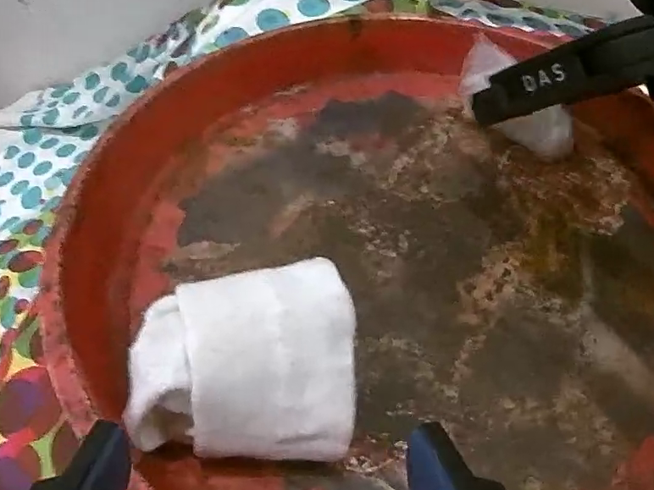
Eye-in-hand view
Please work out how wide the rolled white sock at x=268, y=356 is. [metres]
Answer:
0.064
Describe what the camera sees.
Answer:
A worn round red tray sits on colorful dotted fabric, holding a rolled white cloth item and a smaller whitish object near a black gripper arm marked DAS.
Give me the direct distance from the rolled white sock at x=268, y=356 to the round red tray at x=73, y=246. [metres]
Answer:
0.098
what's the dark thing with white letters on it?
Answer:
It's a black gripper arm or similar tool part labelled DAS.
